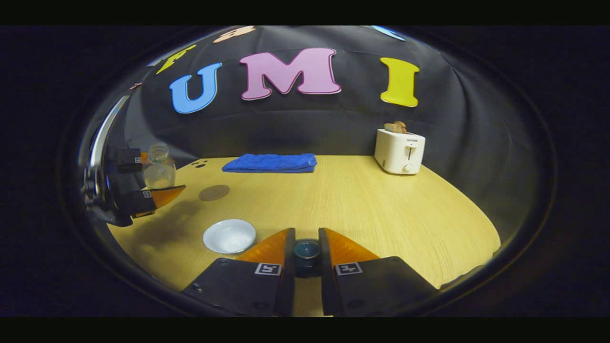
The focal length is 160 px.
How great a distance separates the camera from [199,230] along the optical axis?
0.886 ft

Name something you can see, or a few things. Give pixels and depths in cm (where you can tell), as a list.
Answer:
- light wooden table (362, 209): 31.9 cm
- white toaster (399, 151): 41.1 cm
- open white teacup (229, 236)
- round brown coaster (214, 192): 42.8 cm
- folded blue towel (269, 163): 59.2 cm

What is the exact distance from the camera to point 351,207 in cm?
33.1

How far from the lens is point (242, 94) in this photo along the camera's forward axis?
50.8 cm

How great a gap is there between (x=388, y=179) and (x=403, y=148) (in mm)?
122

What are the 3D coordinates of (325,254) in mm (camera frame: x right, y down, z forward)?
(16, 52, 96)

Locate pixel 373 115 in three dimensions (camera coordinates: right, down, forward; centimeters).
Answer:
(29.0, -32.7, 52.4)

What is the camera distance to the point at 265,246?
109mm

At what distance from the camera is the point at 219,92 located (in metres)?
0.497

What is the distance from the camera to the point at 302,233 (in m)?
0.269

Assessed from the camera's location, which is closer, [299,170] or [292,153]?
[299,170]

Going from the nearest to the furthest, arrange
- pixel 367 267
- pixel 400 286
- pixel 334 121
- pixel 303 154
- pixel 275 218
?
pixel 400 286 → pixel 367 267 → pixel 275 218 → pixel 334 121 → pixel 303 154

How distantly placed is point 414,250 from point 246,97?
747 millimetres

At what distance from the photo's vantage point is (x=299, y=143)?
658 mm

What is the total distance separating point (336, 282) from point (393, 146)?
19.22 inches

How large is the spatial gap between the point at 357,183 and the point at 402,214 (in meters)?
0.184

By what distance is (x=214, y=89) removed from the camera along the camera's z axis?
0.483 meters

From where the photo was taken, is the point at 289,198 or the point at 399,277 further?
the point at 289,198
